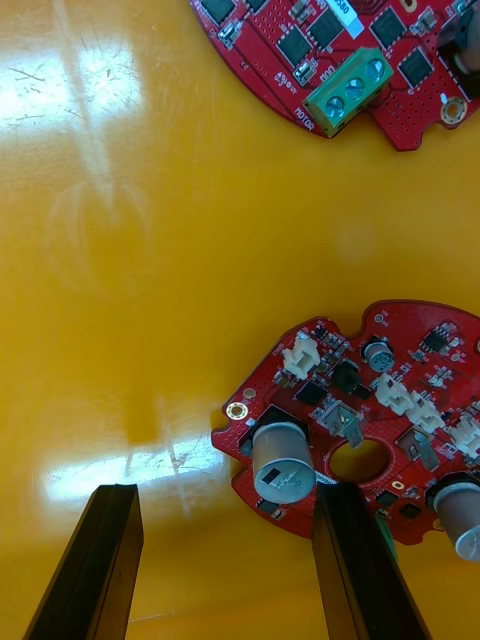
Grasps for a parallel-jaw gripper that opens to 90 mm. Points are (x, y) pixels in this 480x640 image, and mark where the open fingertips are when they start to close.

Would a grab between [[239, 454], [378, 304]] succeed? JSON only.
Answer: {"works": false, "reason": "blocked"}

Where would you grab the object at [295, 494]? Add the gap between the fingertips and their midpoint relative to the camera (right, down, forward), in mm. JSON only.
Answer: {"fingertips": [[213, 454], [350, 444]], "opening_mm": 39, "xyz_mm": [15, 40, 113]}

